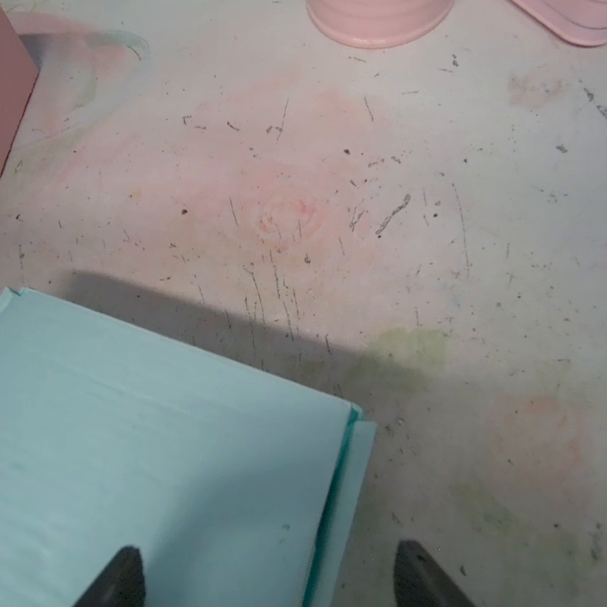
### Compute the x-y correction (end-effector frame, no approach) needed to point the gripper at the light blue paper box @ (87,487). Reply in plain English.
0.049 m left and 0.000 m up in the end effector's frame.

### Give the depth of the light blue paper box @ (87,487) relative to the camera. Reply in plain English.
It's about 0.114 m away.

